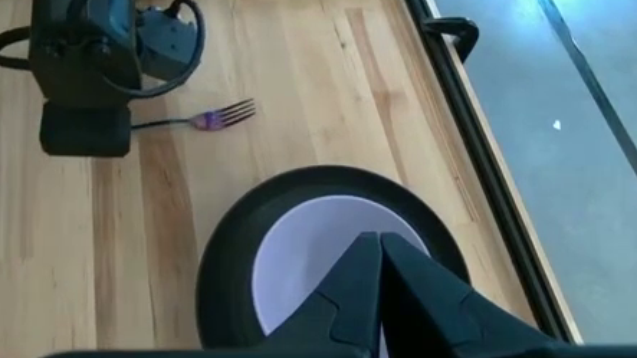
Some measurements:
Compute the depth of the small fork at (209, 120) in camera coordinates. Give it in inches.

~20.1 in

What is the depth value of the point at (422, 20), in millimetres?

~621 mm

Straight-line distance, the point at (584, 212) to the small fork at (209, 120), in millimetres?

~1619 mm

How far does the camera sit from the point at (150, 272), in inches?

~16.8 in

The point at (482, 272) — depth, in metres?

~0.489 m

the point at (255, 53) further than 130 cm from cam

no

